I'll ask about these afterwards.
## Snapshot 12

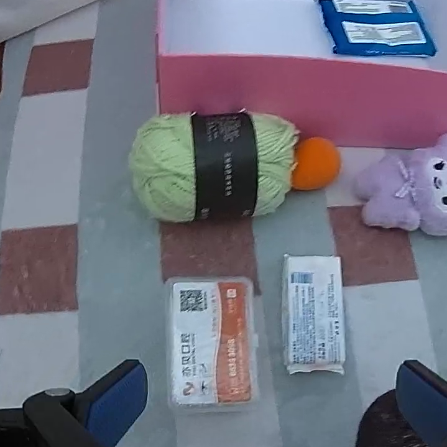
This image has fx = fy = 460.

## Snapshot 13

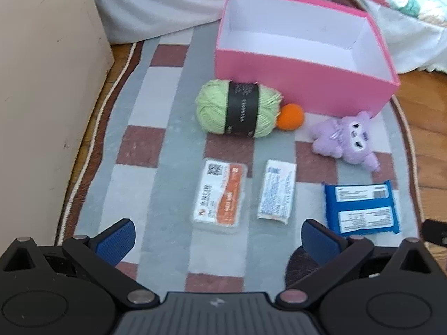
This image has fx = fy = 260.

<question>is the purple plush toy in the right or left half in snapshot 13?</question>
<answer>right</answer>
